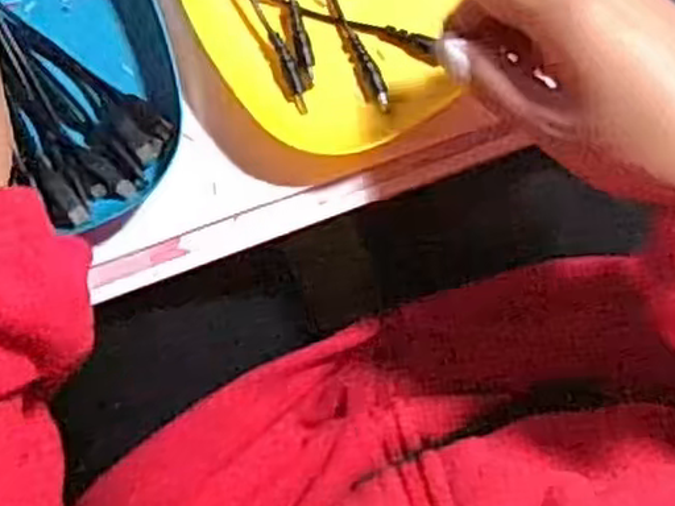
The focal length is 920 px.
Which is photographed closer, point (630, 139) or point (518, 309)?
point (630, 139)

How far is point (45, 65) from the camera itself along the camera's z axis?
424mm

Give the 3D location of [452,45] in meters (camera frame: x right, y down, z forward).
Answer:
(0.045, -0.081, 0.343)

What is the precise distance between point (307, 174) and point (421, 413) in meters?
0.13

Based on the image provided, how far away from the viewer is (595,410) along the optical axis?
42.3 cm

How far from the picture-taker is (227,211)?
42.2 cm

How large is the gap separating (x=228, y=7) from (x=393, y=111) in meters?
0.09

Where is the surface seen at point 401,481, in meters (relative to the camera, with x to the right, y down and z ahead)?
(0.028, 0.093, 0.397)

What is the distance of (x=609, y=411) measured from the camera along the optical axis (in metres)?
0.42

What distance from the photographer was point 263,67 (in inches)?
16.55

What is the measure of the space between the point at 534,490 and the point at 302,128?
0.18 m

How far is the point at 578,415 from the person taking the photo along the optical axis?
41.7 centimetres

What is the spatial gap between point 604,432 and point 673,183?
141mm

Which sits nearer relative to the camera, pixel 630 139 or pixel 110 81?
pixel 630 139

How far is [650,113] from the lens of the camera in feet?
0.97

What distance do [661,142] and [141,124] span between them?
0.23m

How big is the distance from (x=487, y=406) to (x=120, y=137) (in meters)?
0.21

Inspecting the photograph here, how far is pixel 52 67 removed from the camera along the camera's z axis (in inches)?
16.67

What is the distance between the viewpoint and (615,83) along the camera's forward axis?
0.30 metres

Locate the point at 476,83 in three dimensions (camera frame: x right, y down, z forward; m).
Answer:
(0.053, -0.065, 0.340)
